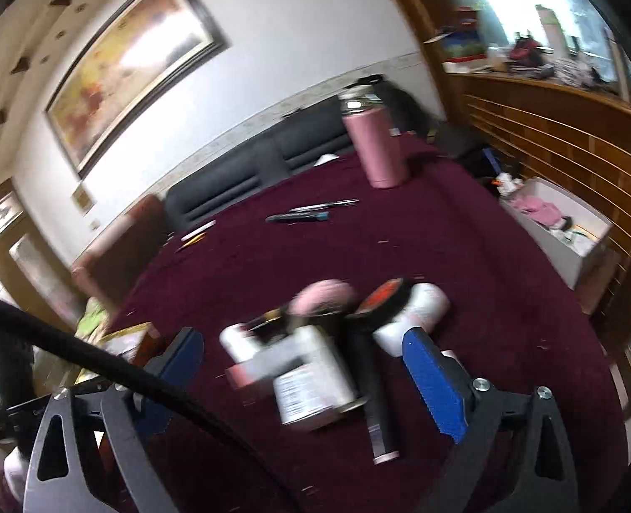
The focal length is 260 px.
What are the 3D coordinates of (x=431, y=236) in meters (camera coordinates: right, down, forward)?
(0.144, -0.025, 0.298)

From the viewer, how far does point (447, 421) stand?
0.208 ft

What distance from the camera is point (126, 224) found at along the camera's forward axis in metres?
1.394

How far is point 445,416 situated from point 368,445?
0.124 m

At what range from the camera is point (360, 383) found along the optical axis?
0.604 feet

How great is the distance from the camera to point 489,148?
83.8 centimetres

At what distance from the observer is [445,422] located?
65 mm

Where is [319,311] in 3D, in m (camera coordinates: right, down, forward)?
(0.004, 0.047, 0.220)

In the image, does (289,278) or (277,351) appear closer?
(277,351)

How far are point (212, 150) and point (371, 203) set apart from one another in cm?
157.6

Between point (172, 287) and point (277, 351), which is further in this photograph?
point (172, 287)

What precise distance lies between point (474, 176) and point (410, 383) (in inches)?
41.09

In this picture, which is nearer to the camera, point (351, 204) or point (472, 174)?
point (351, 204)

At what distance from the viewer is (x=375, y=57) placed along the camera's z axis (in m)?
1.242

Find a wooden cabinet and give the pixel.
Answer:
(563, 151)

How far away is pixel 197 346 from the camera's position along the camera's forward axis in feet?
0.321

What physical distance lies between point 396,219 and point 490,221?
0.137 m

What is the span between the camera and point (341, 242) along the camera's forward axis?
37.3 centimetres
